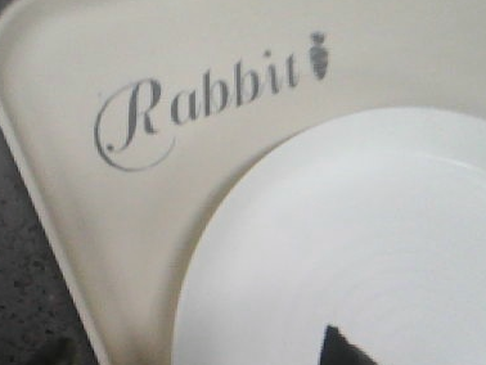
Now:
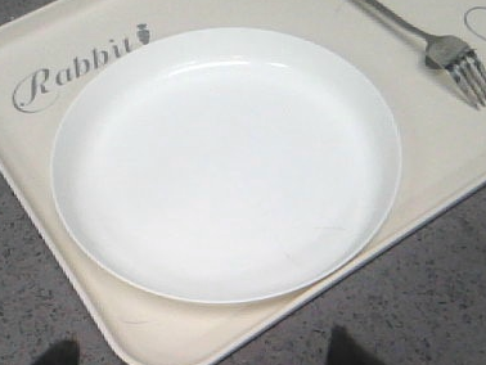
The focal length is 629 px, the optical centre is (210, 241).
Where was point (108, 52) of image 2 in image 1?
[261, 76]
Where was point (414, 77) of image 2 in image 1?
out of view
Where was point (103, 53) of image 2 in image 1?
[252, 76]
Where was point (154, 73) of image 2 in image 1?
[343, 162]
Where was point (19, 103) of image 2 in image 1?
[106, 144]
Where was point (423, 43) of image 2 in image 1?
out of view
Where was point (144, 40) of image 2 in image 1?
[319, 69]
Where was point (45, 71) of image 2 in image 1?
[154, 87]
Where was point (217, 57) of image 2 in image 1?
[440, 157]
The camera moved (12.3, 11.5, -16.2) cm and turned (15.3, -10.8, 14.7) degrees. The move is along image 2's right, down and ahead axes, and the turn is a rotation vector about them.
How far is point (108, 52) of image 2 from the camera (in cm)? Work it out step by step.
In image 1: (261, 76)
Lens distortion: small
With the camera's turn undone = (261, 76) rotated by (-15.3, 10.8, -14.7) degrees = (356, 222)
Parallax in x = 356 - 108 = 248 px
Pixels from centre = 356 - 210 = 146 px
Depth = (focal length × move right - pixels from centre × move ahead) / parallax = (629 × 12.3 - 146 × (-16.2)) / 248 = (7736.7 - (-2365.2)) / 248 = 10101.9 / 248 = 40.7 cm
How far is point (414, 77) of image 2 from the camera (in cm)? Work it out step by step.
In image 1: out of view, so can't triangulate
Estimated depth ≈ 37.8 cm
